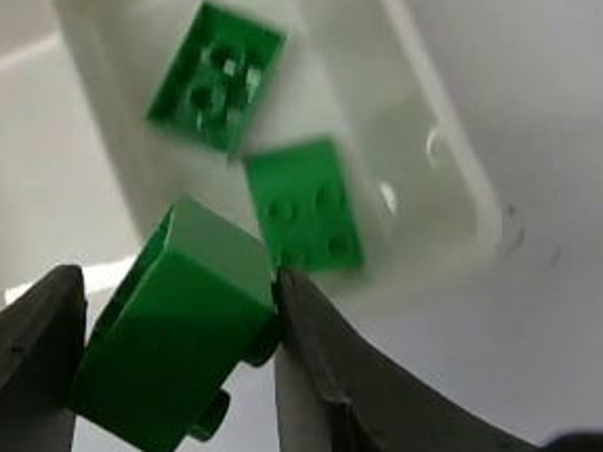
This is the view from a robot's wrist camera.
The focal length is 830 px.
wondering how long the small green brick near (213, 91) is
Answer in m. 0.047 m
open gripper how much for the small green brick near (213, 91) (m)? 0.032 m
